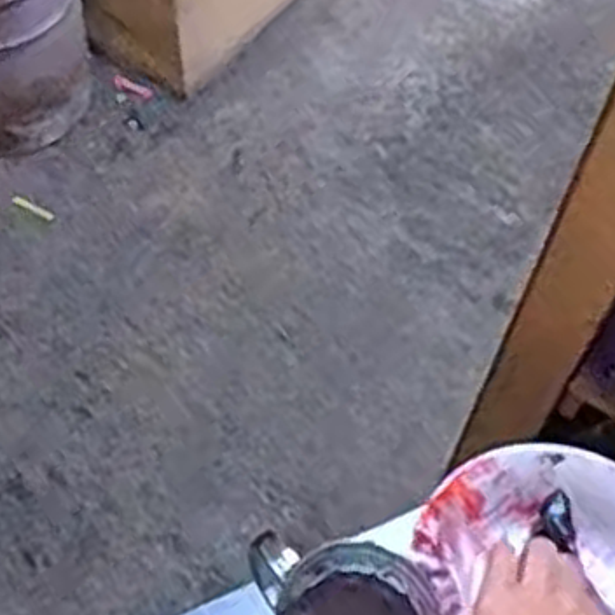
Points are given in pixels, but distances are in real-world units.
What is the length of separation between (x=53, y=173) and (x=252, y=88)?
1.115 ft

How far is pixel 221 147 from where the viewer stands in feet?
5.579

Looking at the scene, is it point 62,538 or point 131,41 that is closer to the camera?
point 62,538

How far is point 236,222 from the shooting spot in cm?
163.4

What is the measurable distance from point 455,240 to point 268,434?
0.388m

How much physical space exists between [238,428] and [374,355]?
0.202 metres

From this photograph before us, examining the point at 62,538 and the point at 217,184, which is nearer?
the point at 62,538

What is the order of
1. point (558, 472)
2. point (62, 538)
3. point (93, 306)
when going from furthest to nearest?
point (93, 306) → point (62, 538) → point (558, 472)

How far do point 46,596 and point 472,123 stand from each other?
0.905m

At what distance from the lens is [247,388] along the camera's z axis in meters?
1.494

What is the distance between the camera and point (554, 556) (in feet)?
1.959

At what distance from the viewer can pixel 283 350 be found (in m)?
1.525

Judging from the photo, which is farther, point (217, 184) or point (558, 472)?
point (217, 184)

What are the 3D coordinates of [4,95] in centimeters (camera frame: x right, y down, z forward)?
(-41.6, -29.0, 152.7)

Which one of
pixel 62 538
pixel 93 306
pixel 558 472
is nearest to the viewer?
pixel 558 472

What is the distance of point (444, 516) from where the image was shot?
641mm

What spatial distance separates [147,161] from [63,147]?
0.414 feet

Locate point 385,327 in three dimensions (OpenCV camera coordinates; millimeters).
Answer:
(100, 24, 1536)

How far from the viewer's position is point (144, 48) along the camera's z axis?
64.38 inches

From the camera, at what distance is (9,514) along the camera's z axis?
1.393 meters

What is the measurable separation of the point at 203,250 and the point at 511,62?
0.596 metres

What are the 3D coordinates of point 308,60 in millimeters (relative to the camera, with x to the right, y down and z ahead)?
(4, -385, 1774)

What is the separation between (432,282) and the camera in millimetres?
1577
